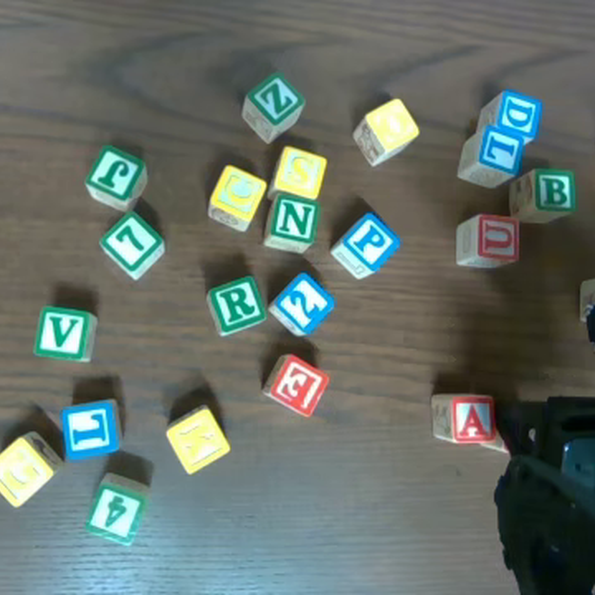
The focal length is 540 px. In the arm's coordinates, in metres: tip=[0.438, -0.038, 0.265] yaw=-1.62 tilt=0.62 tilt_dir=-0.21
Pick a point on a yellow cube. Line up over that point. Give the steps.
Yellow cube: at (195, 437)
Where the gripper would land: (187, 413)
Error right in the picture ≈ 0.006 m
Error up in the picture ≈ -0.014 m
Picture right, in the arm's axes = (cos(yaw), sin(yaw)) = (cos(-1.62), sin(-1.62)) = (-0.049, -0.999)
Picture up, in the arm's axes = (-sin(yaw), cos(yaw)) = (0.999, -0.049)
Move = error right · picture right + error up · picture up = 0.006 · (-0.049, -0.999) + (-0.014) · (0.999, -0.049) = (-0.014, -0.005) m
New position = tip + move = (0.438, -0.038) + (-0.014, -0.005) = (0.424, -0.043) m
Distance to move = √((-0.014)² + (-0.005)²) = 0.015 m
Already lined up (within 0.02 m)? 0.015 < 0.02, so yes
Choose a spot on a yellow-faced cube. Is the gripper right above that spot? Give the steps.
Yellow-faced cube: at (27, 463)
Where the gripper would land: (187, 413)
Error right in the picture ≈ -0.094 m
Error up in the picture ≈ -0.031 m
Picture right, in the arm's axes = (cos(yaw), sin(yaw)) = (cos(-1.62), sin(-1.62)) = (-0.049, -0.999)
Picture up, in the arm's axes = (-sin(yaw), cos(yaw)) = (0.999, -0.049)
Move = error right · picture right + error up · picture up = -0.094 · (-0.049, -0.999) + (-0.031) · (0.999, -0.049) = (-0.026, 0.095) m
New position = tip + move = (0.438, -0.038) + (-0.026, 0.095) = (0.412, 0.057) m
Distance to move = √((-0.026)² + 0.095²) = 0.098 m
Lined up (within 0.02 m)? 0.098 ≥ 0.02, so no
